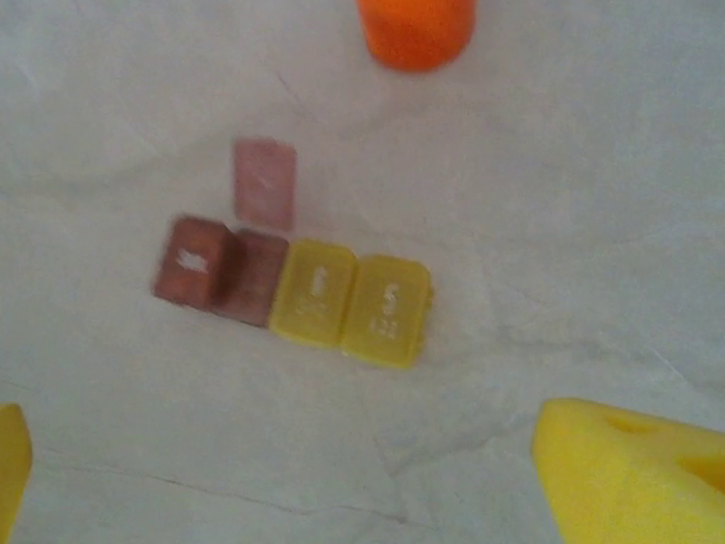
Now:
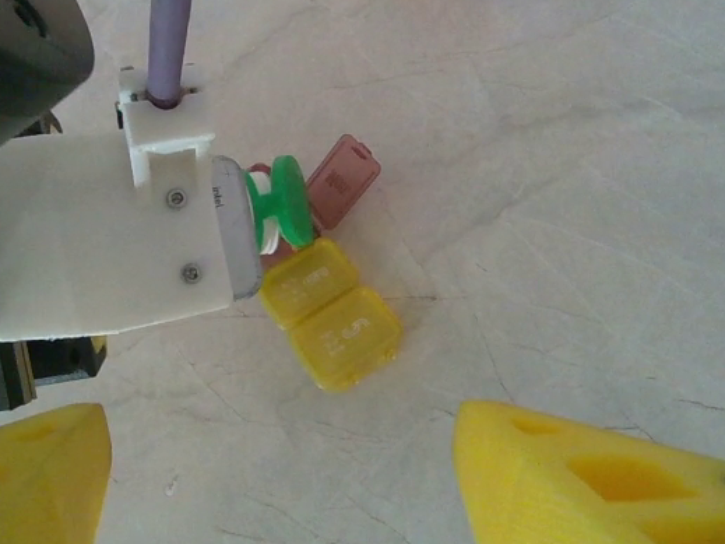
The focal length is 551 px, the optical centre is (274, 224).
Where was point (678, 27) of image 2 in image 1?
[696, 280]
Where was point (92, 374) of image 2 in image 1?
moved
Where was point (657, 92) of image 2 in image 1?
[666, 349]
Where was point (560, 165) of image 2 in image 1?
hidden
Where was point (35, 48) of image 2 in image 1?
moved
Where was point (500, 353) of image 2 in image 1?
out of view
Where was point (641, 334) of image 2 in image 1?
out of view
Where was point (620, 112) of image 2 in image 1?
[628, 361]
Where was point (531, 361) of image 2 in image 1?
out of view
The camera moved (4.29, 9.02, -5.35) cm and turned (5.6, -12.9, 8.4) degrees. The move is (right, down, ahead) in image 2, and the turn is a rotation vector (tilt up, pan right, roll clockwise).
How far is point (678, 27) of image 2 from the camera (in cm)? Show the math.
In image 1: (696, 280)
Lens distortion: small
Corrected for the turn = (696, 280) rotated by (-5.6, 12.9, -8.4) degrees = (955, 266)
Disparity in x = 955 − 678 = 277 px
Pixels from centre = 955 − 274 = 681 px
Depth = (focal length × move right − pixels from centre × move ahead) ÷ disparity = (551 × 4.29 − 681 × (-5.35)) ÷ 277 = (2363.79 − (-3643.35)) ÷ 277 = 6007.14 ÷ 277 = 21.7 cm
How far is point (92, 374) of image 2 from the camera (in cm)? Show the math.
In image 1: it moved, so can't triangulate
Depth by eye ≈ 18.7 cm
